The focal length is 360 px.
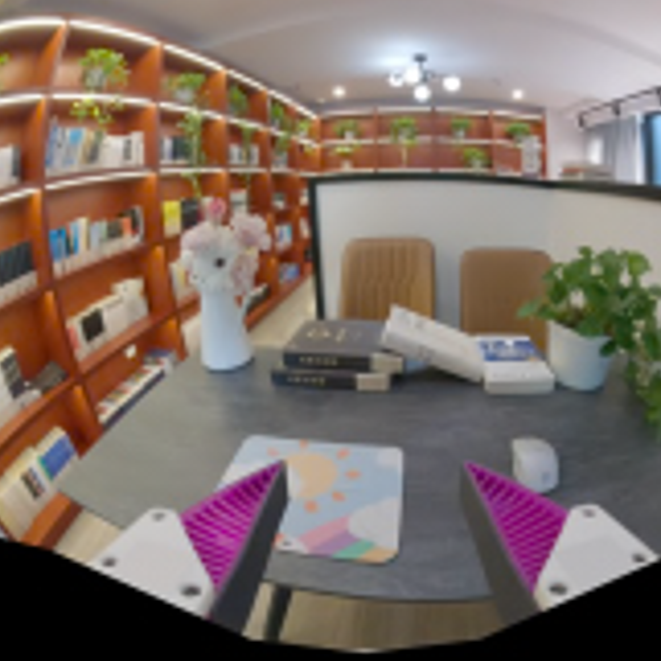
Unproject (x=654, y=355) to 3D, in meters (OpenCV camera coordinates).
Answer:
(0.587, 0.048, 0.450)

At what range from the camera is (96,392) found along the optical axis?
5.492ft

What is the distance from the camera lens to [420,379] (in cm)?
69.6

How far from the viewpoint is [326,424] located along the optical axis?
589 mm

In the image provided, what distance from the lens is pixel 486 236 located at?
1.508 m

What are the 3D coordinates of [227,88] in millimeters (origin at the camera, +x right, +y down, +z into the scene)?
(-906, -1985, 2381)

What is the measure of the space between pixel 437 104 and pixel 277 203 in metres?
2.582

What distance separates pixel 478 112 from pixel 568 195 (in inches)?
147.47

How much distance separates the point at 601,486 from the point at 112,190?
7.699 ft

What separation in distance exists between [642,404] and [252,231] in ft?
2.783

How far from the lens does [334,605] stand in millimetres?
843

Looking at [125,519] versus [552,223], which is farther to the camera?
[552,223]

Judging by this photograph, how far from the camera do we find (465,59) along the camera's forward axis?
228.8 cm

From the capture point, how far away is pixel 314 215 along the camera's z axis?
5.488 ft

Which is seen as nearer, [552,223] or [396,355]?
[396,355]

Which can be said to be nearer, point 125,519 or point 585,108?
point 125,519

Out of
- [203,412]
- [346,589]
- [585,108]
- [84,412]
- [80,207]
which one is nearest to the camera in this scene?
[346,589]

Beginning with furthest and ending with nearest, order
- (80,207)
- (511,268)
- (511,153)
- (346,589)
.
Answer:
(511,153) > (80,207) > (511,268) > (346,589)

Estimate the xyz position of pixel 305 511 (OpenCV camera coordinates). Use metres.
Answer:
(-0.036, 0.230, 0.417)

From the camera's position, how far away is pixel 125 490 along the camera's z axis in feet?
1.457

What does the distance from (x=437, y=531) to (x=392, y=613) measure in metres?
0.735

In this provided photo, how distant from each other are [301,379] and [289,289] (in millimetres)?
3534

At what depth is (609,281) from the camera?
17.34 inches
